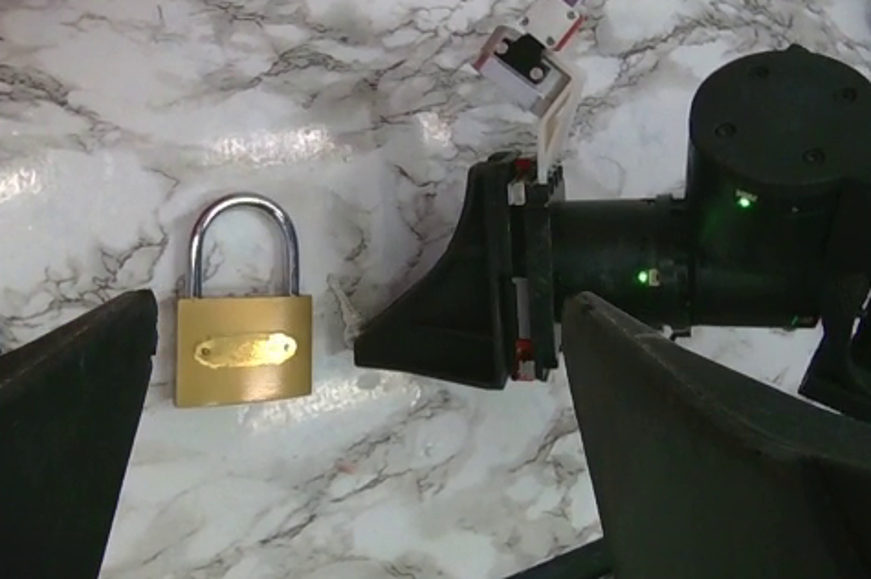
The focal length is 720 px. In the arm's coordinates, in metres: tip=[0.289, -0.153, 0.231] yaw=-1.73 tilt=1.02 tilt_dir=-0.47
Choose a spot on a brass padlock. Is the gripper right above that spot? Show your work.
Brass padlock: at (242, 350)
Where the gripper would land: (175, 288)
Gap right in the picture ≈ 0.028 m
Gap up in the picture ≈ -0.029 m
Picture right, in the arm's axes = (cos(yaw), sin(yaw)) = (cos(-1.73), sin(-1.73)) = (-0.159, -0.987)
Picture up, in the arm's axes = (-sin(yaw), cos(yaw)) = (0.987, -0.159)
Move = gap right × picture right + gap up × picture up = 0.028 × (-0.159, -0.987) + (-0.029) × (0.987, -0.159) = (-0.033, -0.023) m
Target = tip + move = (0.289, -0.153) + (-0.033, -0.023) = (0.256, -0.176) m
Distance to move = √((-0.033)² + (-0.023)²) = 0.040 m
Lined up (within 0.02 m)? 0.040 ≥ 0.02, so no
